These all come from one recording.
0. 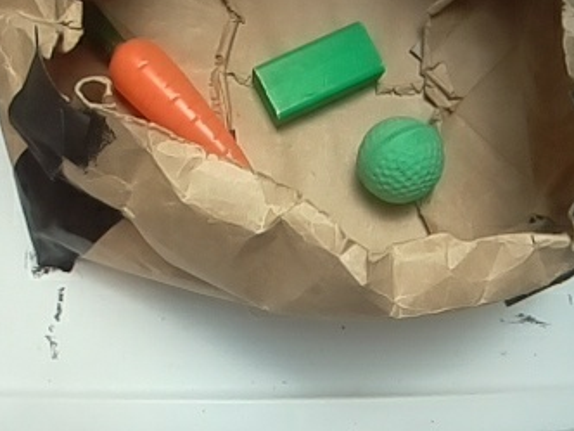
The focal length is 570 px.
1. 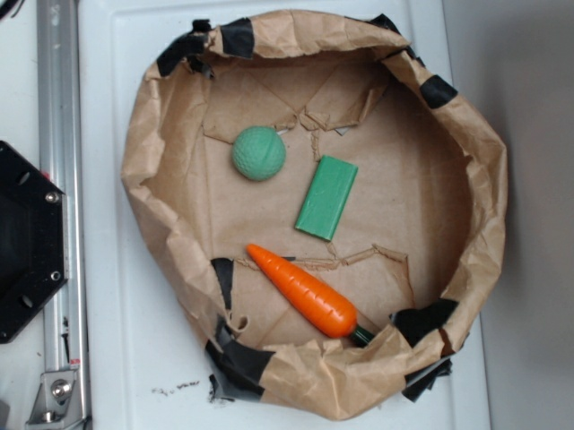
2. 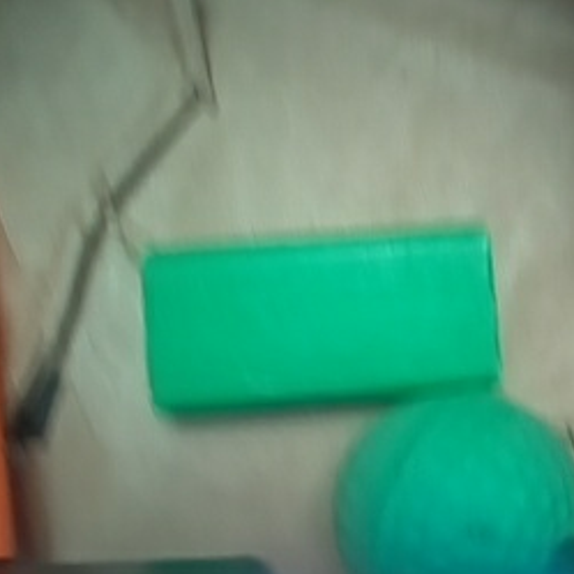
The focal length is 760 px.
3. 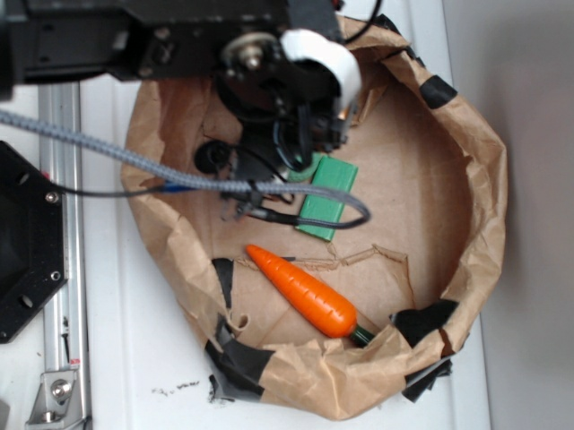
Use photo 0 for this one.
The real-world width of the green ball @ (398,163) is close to 0.039 m.
